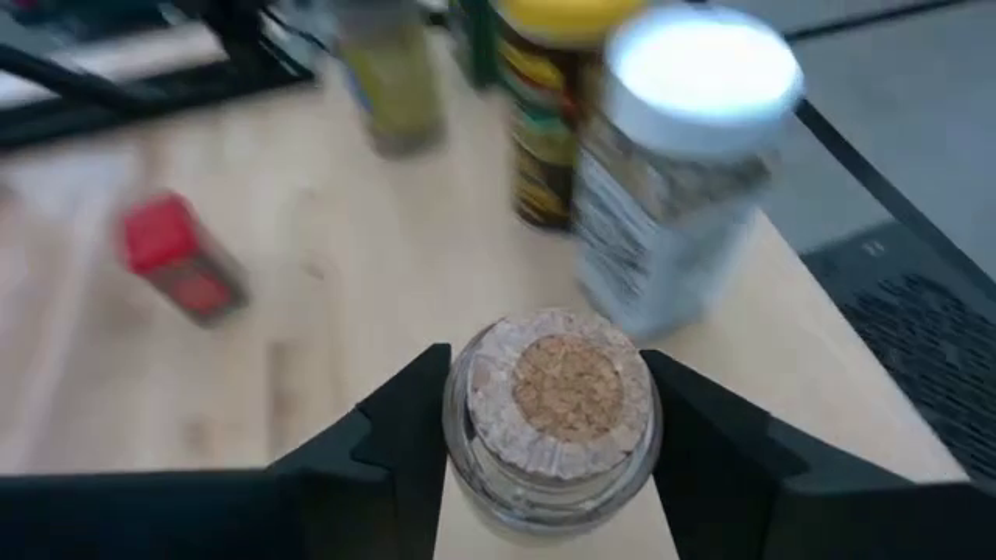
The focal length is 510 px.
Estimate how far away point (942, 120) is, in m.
1.47
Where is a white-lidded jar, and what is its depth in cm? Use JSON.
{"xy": [704, 75], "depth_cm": 12.3}
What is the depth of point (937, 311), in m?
0.51
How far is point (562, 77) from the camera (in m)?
0.17
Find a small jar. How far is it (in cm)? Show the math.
Position in the image: (551, 399)
Opposite edges: (448, 443), (658, 401)
Apparent size = √((658 - 448)² + (443 - 401)²) = 214 px
True size ≈ 3.5 cm
Depth = focal length · true size / apparent size = 510 · 3.5 / 214 = 8.3 cm
